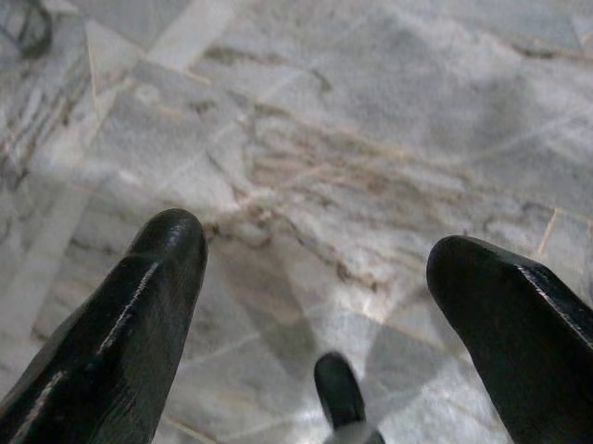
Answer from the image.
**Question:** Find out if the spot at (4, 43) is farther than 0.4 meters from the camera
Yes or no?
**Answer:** yes

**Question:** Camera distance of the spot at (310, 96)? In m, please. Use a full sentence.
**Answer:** Measured from the camera, the spot at (310, 96) is 0.754 meters away.

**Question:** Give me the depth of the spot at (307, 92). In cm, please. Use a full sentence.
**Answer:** The spot at (307, 92) is at a depth of 75.8 centimeters.

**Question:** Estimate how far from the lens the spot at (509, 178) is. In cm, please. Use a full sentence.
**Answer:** The range from the camera to the spot at (509, 178) is 69.1 centimeters.

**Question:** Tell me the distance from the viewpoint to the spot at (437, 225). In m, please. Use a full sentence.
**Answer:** The distance between the lens and the spot at (437, 225) is 0.685 meters.

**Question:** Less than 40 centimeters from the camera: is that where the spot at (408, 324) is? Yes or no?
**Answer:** no

